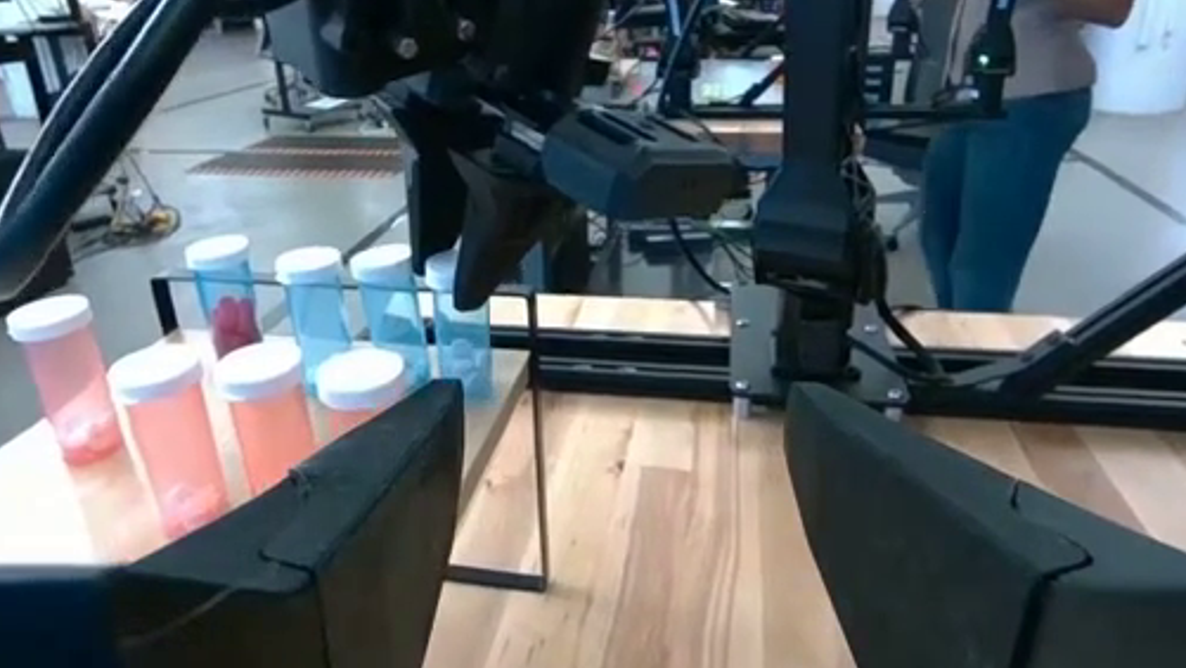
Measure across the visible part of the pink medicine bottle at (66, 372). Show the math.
Real size ~ 6.5 cm
Opposite edges: (42, 299), (96, 461)
Size in pixels = sqrt((96 - 42)**2 + (461 - 299)**2) = 171 px
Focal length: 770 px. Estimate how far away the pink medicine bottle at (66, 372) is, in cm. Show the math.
Depth = focal length * real size / size in pixels = 770 * 6.5 / 171 = 29.3 cm
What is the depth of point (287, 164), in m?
4.68
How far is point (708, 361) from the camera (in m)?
0.62
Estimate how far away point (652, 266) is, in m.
2.65
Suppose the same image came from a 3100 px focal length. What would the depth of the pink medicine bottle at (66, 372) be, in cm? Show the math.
Depth = focal length * real size / size in pixels = 3100 * 6.5 / 171 = 117.8 cm
